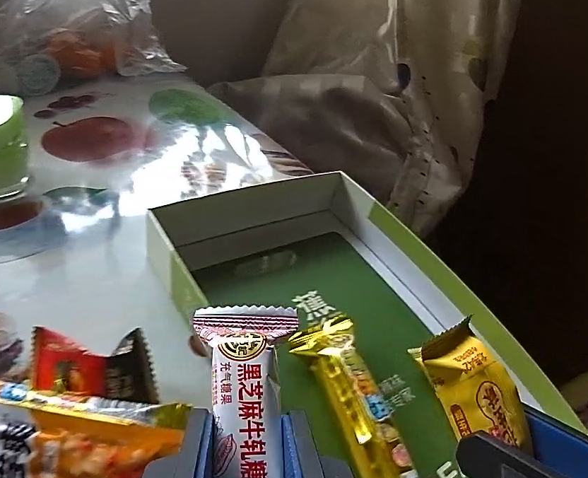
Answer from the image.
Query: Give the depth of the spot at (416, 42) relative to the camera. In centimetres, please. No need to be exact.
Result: 56 cm
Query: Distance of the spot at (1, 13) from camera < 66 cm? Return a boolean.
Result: true
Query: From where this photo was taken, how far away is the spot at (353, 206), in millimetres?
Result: 309 mm
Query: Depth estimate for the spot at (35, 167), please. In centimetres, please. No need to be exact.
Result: 30 cm
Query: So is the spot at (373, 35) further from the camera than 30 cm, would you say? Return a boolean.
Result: true
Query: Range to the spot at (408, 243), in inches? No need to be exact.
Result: 11 in
